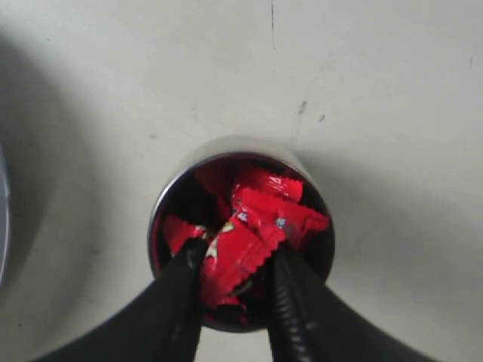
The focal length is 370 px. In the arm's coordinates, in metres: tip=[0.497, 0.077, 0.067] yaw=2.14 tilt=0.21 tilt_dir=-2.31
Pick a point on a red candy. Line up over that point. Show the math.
Red candy: pixel (243, 262)
Spot straight below the gripper: (239, 264)
Offset right in the image ≈ 0.003 m
Offset up in the image ≈ 0.008 m
Image right, in the arm's axes = (cos(yaw), sin(yaw)) = (cos(2.14), sin(2.14)) = (-0.539, 0.842)
Image up, in the arm's axes = (-sin(yaw), cos(yaw)) = (-0.842, -0.539)
Move = offset right × image right + offset up × image up = 0.003 × (-0.539, 0.842) + 0.008 × (-0.842, -0.539) = (-0.008, -0.002) m
Goal = tip + move = (0.497, 0.077) + (-0.008, -0.002) = (0.489, 0.075) m
Distance to move = √((-0.008)² + (-0.002)²) = 0.008 m
Already lined up (within 0.02 m)? 0.008 < 0.02, so yes
